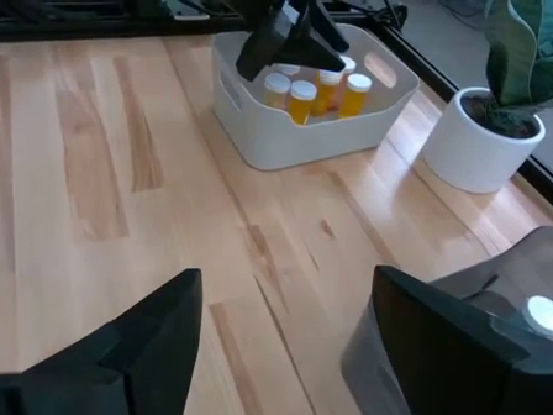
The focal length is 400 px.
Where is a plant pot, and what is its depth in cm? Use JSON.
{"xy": [475, 158], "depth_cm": 41.0}
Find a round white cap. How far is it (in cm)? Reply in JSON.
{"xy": [544, 315], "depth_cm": 26.6}
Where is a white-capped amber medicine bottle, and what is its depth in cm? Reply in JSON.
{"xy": [361, 84], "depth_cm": 42.5}
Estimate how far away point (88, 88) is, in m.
0.457
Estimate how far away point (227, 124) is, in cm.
42.7
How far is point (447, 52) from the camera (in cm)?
265.2
